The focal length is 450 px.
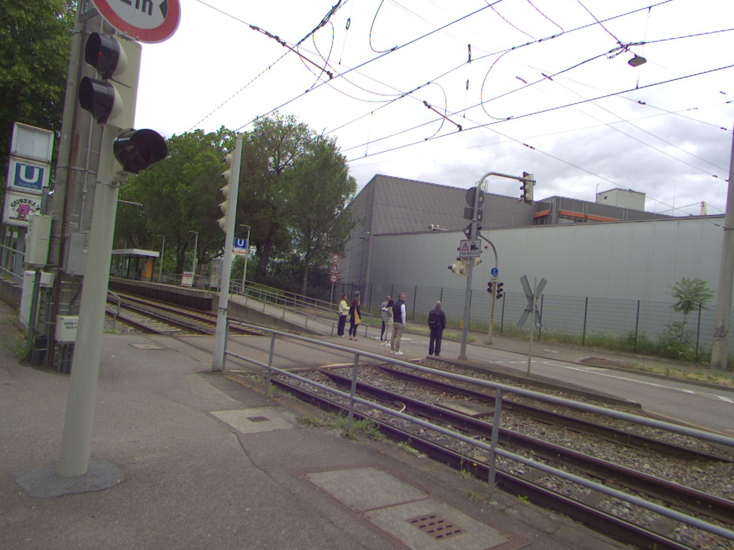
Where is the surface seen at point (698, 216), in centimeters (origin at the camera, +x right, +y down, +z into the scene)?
(1680, -288, 2205)

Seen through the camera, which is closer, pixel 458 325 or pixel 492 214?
pixel 458 325

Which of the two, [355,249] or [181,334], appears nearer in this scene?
[181,334]

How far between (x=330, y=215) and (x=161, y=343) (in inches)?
961

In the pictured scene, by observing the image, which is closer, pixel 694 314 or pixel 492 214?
pixel 694 314

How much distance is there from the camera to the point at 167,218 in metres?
57.9

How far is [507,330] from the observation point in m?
26.4

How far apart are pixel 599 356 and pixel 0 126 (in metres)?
25.5

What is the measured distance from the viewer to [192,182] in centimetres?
5126

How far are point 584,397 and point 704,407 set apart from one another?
10.2 feet

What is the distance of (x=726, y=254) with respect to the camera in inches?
701

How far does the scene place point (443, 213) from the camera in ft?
143

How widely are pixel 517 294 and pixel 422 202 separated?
16.4 meters

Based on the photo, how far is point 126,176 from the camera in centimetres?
302

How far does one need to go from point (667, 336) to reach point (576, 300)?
7.13m

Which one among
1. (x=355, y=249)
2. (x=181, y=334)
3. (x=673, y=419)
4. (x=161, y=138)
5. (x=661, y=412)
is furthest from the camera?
(x=355, y=249)

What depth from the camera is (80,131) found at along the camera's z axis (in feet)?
19.8

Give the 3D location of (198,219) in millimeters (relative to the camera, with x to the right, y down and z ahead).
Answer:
(-18410, -5790, 50993)

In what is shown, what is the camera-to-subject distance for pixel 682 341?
63.3 feet

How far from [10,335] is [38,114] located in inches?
537

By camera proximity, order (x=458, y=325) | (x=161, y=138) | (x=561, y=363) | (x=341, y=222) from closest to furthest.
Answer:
(x=161, y=138), (x=561, y=363), (x=458, y=325), (x=341, y=222)

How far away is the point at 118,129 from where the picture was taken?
316cm

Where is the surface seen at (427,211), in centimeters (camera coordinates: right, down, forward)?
(582, -583, 4326)
